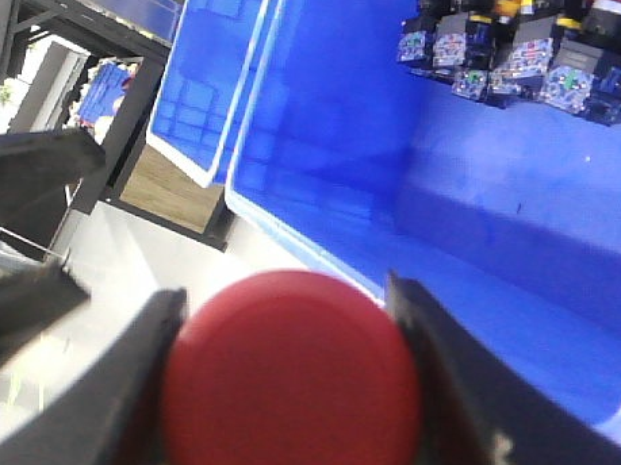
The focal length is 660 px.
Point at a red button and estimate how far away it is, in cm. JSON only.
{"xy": [292, 389], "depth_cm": 9.1}
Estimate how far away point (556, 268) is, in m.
0.427
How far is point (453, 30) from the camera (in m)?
0.489
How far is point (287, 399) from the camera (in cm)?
9.1
